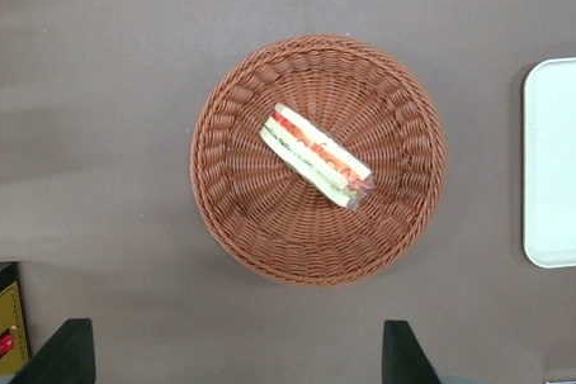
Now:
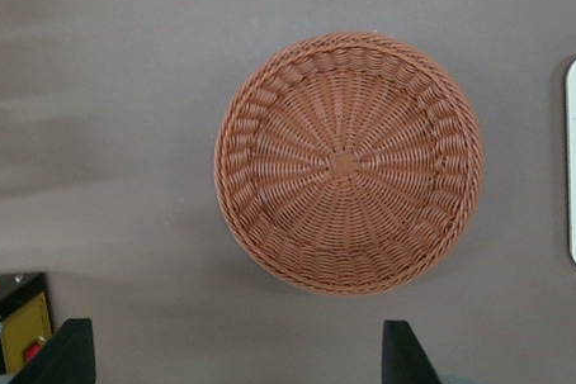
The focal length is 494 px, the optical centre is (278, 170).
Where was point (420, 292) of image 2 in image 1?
[385, 284]
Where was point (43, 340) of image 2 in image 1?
[17, 330]
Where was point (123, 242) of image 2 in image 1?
[98, 233]
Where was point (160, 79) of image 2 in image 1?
[138, 73]
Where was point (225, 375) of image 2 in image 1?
[196, 364]
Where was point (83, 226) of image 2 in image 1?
[57, 216]
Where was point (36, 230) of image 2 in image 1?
[9, 219]
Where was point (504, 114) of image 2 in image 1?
[466, 117]
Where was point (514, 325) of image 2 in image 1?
[471, 315]
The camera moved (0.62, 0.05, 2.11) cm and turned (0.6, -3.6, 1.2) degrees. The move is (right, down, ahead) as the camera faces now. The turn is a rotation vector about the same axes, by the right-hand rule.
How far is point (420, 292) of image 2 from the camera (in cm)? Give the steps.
In image 1: (385, 284)
Lens distortion: small
Without the rotation = (385, 284) rotated by (-0.6, 3.6, -1.2) degrees = (421, 289)
Disparity in y = 289 − 292 = -3 px, too small to triangulate
Estimated depth ≈ 61.3 cm
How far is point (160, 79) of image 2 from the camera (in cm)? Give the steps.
In image 1: (138, 73)
Lens distortion: small
Without the rotation = (138, 73) rotated by (-0.6, 3.6, -1.2) degrees = (169, 82)
Disparity in x = 169 − 160 = 9 px, too small to triangulate
Estimated depth ≈ 59.2 cm
